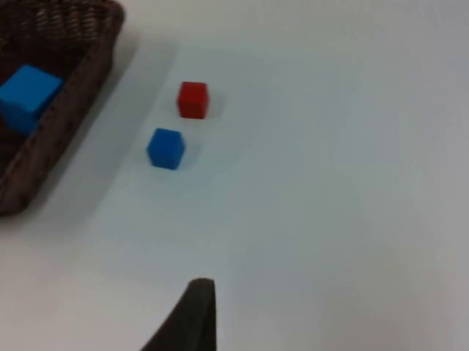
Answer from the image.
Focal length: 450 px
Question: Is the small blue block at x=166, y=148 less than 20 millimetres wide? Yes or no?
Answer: No.

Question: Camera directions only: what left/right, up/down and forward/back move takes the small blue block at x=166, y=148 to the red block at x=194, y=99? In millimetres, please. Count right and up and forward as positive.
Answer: (+26, +57, +33)

